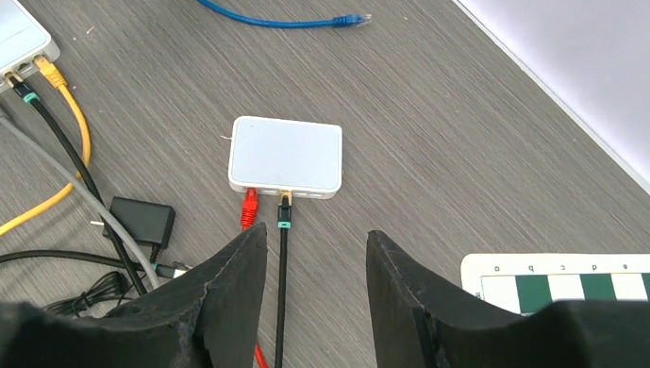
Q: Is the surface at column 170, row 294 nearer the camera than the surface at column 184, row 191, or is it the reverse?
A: the surface at column 170, row 294
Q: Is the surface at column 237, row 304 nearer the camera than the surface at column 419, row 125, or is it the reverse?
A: the surface at column 237, row 304
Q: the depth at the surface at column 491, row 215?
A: about 43 centimetres
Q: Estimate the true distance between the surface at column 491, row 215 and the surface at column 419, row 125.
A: about 12 centimetres
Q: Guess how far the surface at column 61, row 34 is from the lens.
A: about 40 centimetres
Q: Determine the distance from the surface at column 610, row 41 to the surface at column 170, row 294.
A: about 51 centimetres
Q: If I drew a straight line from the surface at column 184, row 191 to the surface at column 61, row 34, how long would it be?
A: about 21 centimetres
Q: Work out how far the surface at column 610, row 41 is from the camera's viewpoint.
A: about 43 centimetres
